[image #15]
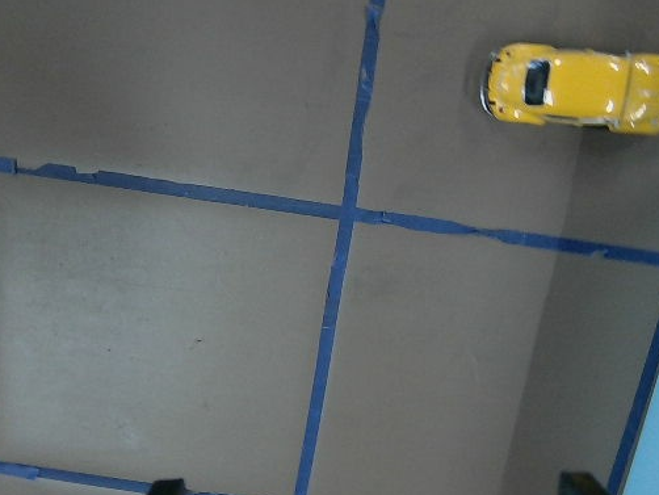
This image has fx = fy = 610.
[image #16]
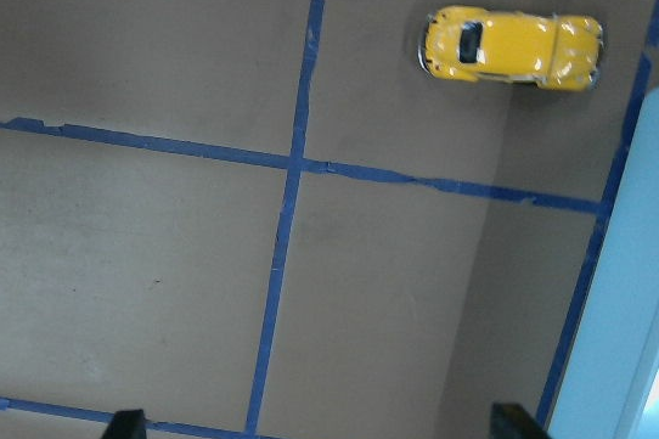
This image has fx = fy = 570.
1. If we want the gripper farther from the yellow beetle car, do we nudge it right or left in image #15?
Left
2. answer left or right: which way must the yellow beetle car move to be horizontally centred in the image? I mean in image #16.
Left
